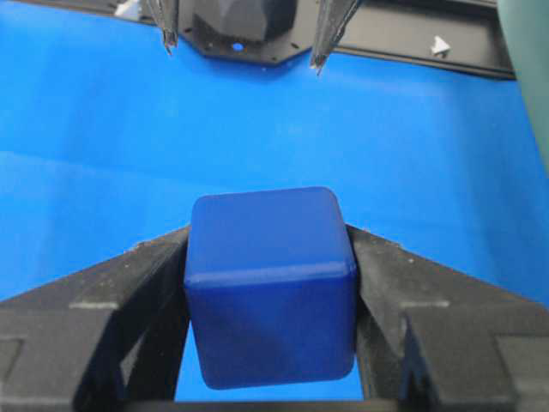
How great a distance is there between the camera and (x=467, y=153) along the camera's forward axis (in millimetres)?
621

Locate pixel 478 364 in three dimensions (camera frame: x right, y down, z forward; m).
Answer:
(0.029, 0.021, 0.078)

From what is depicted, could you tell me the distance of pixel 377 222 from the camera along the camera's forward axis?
0.550 metres

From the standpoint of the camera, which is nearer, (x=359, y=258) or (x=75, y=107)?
(x=359, y=258)

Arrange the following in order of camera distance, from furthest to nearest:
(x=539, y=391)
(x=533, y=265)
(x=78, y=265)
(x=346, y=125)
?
1. (x=346, y=125)
2. (x=533, y=265)
3. (x=78, y=265)
4. (x=539, y=391)

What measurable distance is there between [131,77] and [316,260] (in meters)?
0.535

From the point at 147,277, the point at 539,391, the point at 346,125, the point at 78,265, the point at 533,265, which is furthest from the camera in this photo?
the point at 346,125

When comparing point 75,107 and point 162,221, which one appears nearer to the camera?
point 162,221

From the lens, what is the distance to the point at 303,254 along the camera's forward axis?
123 mm

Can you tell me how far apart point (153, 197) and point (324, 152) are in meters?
0.187

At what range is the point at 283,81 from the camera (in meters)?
0.642

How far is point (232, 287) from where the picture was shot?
0.397 ft

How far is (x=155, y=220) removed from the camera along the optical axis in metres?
0.506

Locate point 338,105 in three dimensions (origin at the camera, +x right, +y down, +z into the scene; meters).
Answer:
(0.076, -0.122, 0.632)

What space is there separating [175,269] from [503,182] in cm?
55.1

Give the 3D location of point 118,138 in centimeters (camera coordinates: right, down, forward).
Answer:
(-15.2, -7.4, 55.4)

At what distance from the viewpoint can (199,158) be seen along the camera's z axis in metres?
0.559

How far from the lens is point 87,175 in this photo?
52.0cm

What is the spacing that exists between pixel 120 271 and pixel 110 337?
2.2 cm

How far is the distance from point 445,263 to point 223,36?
0.355m

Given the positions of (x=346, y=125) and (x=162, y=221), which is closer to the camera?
(x=162, y=221)

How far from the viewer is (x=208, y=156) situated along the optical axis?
22.12 inches
